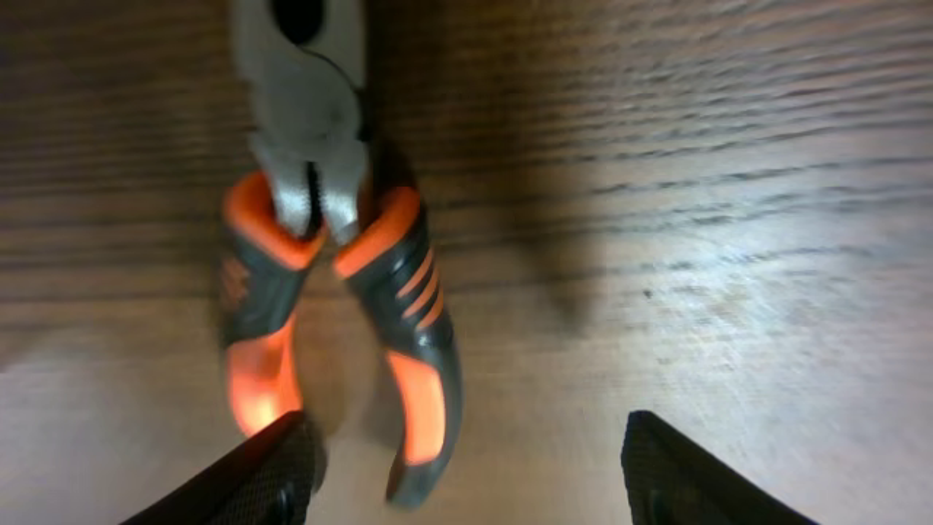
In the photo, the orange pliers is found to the left of the gripper.
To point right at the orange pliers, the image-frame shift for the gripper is up.
